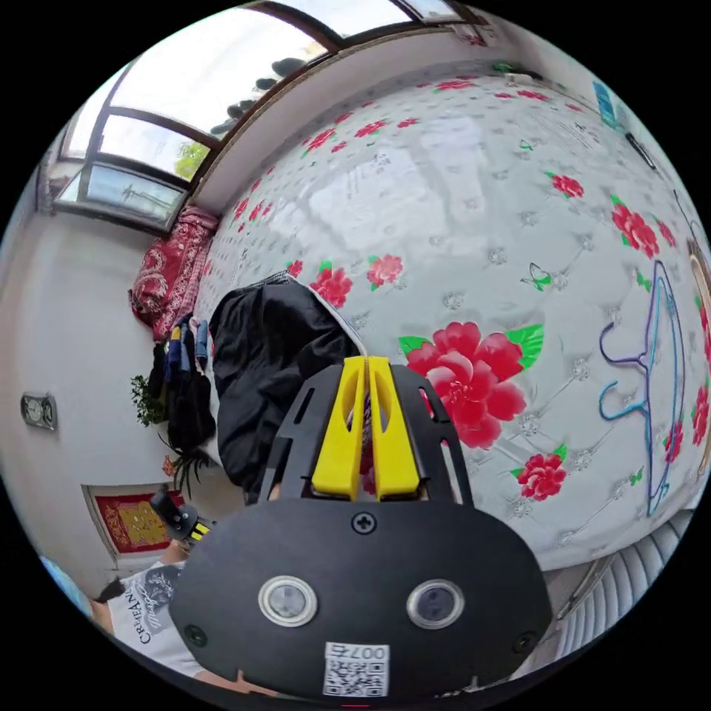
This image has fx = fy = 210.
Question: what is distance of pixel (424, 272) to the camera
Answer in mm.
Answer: 333 mm.

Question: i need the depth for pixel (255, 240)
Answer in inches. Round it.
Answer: 30 in.

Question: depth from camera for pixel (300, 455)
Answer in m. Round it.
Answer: 0.07 m.

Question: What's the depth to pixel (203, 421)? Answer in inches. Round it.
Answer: 30 in.

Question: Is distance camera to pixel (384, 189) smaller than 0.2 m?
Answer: No.

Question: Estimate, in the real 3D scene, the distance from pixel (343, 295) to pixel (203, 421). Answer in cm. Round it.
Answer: 84 cm.

